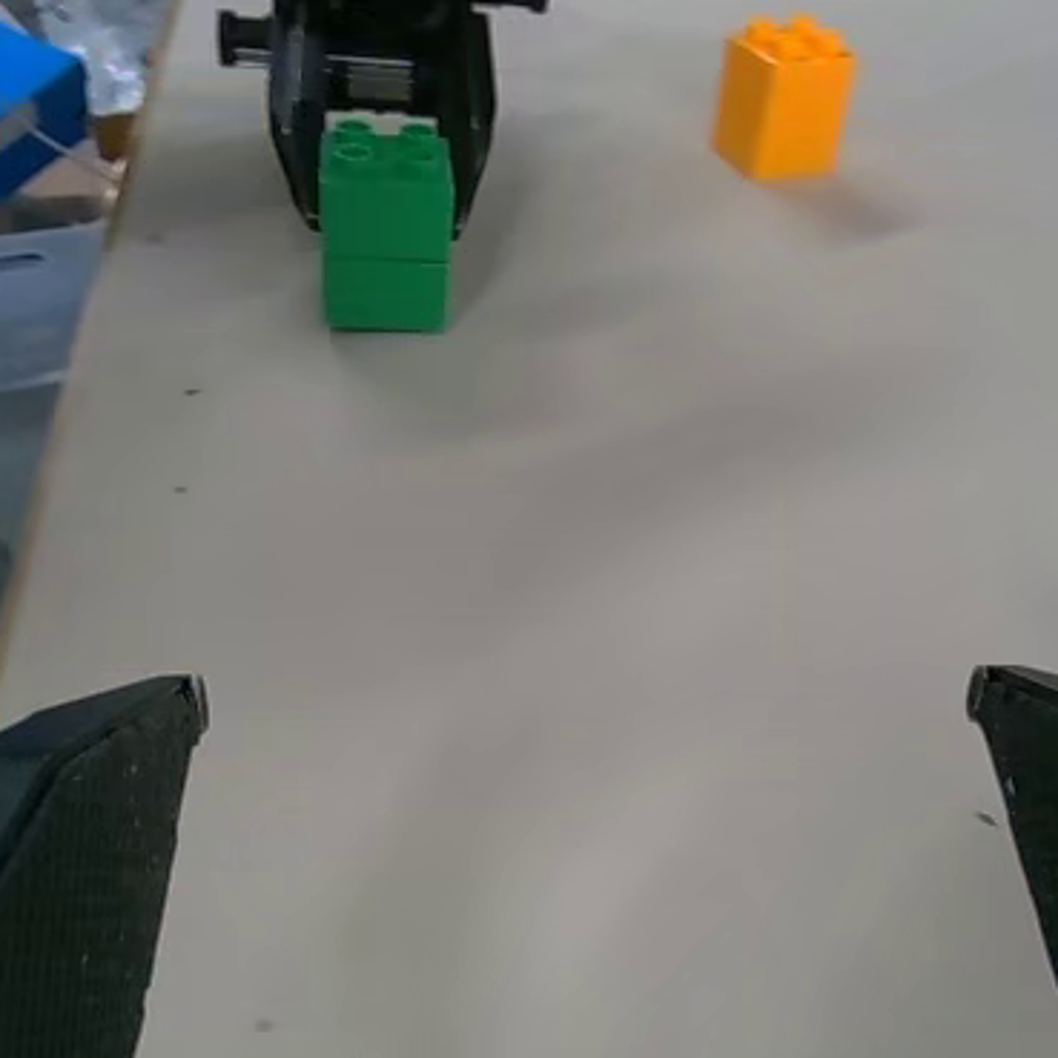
how wide the orange cube near 784,90 is? 0.042 m
What's the range from the camera to the green cube near 382,187? 0.265 m
depth from camera for the orange cube near 784,90 0.352 m
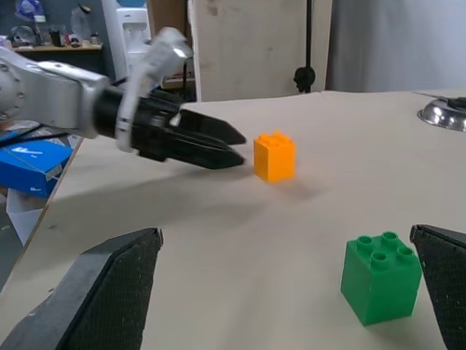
What's the range from the camera to the green cube near 381,270? 0.197 m
depth from camera for the orange cube near 273,149 0.355 m
